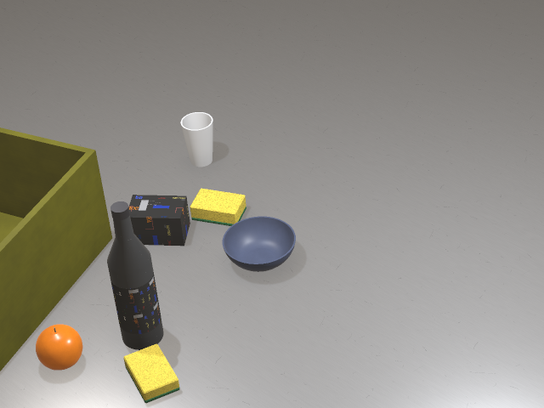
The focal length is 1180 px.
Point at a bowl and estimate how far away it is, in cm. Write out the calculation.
Pixel: (259, 243)
Opposite edges: (223, 243), (294, 243)
Size in the image = 294 - 223 = 71 px
Physical size ~ 13.8 cm
Depth = focal length * physical size / size in the image = 1180 * 13.8 / 71 = 229.4 cm
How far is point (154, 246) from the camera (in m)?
2.360
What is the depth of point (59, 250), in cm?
221.2
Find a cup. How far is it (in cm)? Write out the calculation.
Pixel: (198, 138)
Opposite edges: (197, 112), (197, 166)
Size in the image = 166 - 112 = 54 px
Physical size ~ 11.5 cm
Depth = focal length * physical size / size in the image = 1180 * 11.5 / 54 = 251.3 cm
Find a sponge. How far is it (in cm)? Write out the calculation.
Pixel: (218, 206)
Opposite edges: (192, 203), (244, 211)
Size in the image = sqrt((244 - 192)**2 + (211 - 203)**2) = 53 px
Physical size ~ 10.5 cm
Depth = focal length * physical size / size in the image = 1180 * 10.5 / 53 = 233.8 cm
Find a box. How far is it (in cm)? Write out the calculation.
Pixel: (160, 219)
Opposite edges: (159, 195), (159, 245)
Size in the image = 245 - 195 = 50 px
Physical size ~ 9.8 cm
Depth = focal length * physical size / size in the image = 1180 * 9.8 / 50 = 231.3 cm
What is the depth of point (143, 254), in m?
2.028
